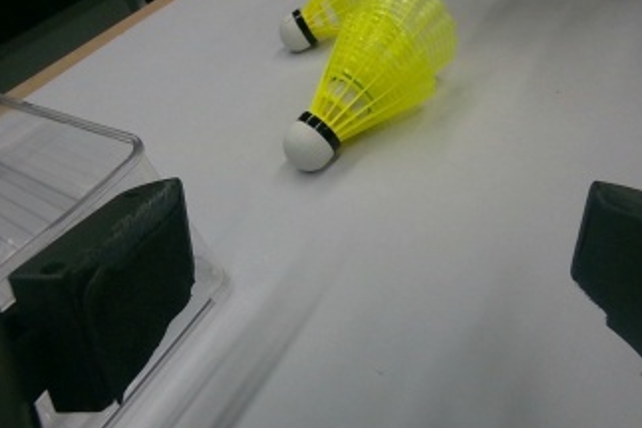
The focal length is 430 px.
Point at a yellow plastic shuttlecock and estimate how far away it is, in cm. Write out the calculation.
Pixel: (396, 40)
Endpoints: (330, 60), (414, 105)
Span in pixels = √((414 - 330)² + (105 - 60)²) = 95 px
Real span ≈ 5.1 cm
Distance from the camera = focal length · real span / span in pixels = 430 · 5.1 / 95 = 23.1 cm
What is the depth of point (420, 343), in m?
0.156
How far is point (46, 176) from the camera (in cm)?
24.7
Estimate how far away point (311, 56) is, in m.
0.318
